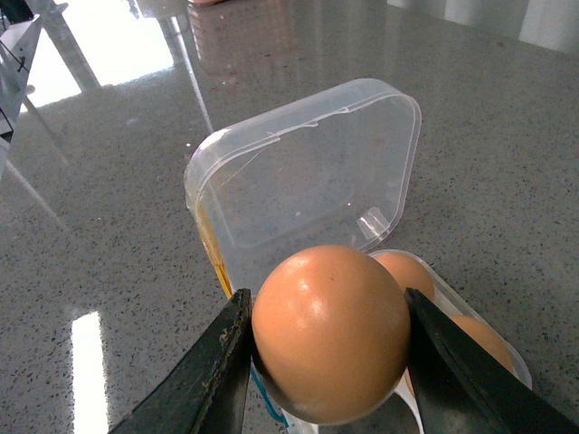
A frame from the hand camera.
Question: farther from camera: the surface at column 183, row 286 than the egg near column 330, row 330? True or false?
Answer: True

Question: farther from camera: the surface at column 185, row 319 than the surface at column 121, row 278? True or false?
Answer: False

Question: farther from camera: the surface at column 433, row 287 than the surface at column 379, row 372? True or false?
Answer: True

Question: How far is the egg near column 330, row 330 from the surface at column 433, row 287? In m, please. Round it.
Answer: ~0.12m

Question: Could you estimate how far the surface at column 450, row 57 is from the camera? In m, please. Round it.
Answer: ~0.46m

Question: Q: distance between the surface at column 302, row 87 and the surface at column 450, row 57? In m, please. Round it.
Answer: ~0.20m

